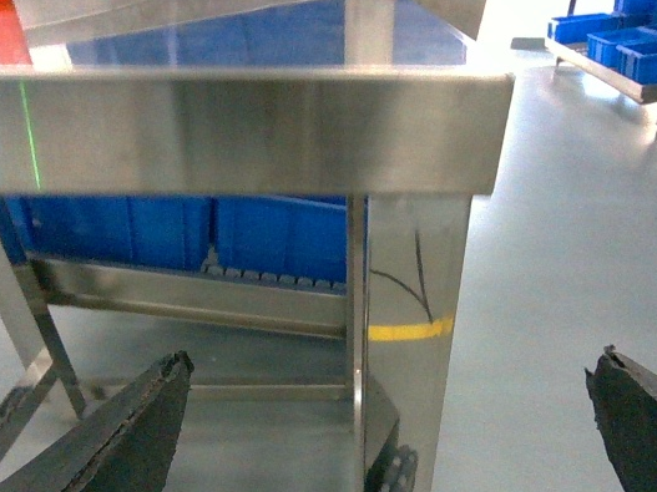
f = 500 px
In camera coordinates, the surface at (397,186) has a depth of 0.195 metres.
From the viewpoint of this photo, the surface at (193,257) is 0.959 metres away.
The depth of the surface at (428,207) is 0.205 metres.
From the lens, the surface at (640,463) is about 0.083 metres away.
